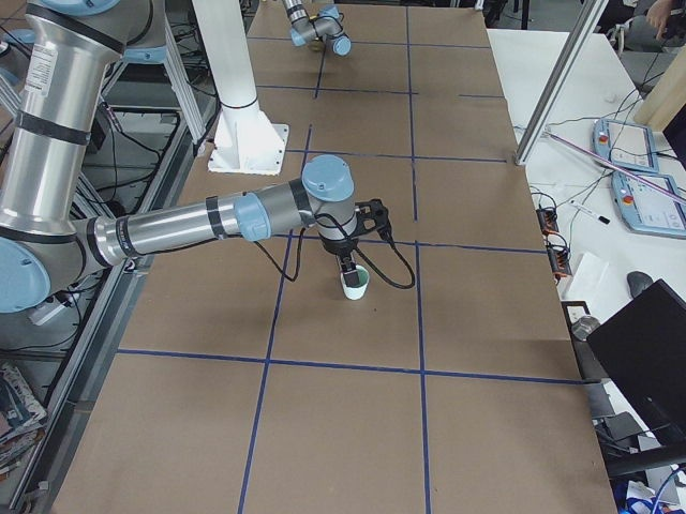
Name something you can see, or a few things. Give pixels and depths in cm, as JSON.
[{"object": "aluminium frame post", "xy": [563, 79], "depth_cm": 114.8}, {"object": "stack of books", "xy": [23, 418], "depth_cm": 151.7}, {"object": "black laptop", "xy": [643, 346], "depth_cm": 82.5}, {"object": "steel tumbler cup", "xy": [583, 327], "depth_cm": 108.8}, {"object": "white mounting column", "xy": [243, 139], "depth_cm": 136.0}, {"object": "cardboard post", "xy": [666, 97], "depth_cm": 159.7}]
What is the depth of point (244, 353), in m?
1.032
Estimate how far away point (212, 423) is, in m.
0.937
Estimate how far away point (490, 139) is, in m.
1.525
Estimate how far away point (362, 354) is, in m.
1.031
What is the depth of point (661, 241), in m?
1.381
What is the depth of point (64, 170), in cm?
57.2
